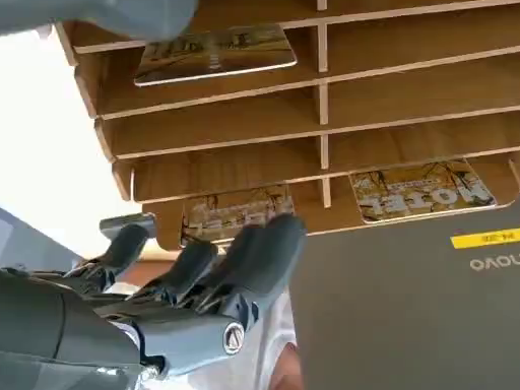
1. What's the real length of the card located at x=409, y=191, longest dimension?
approx. 53 millimetres
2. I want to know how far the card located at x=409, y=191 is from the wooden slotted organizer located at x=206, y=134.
approx. 96 millimetres
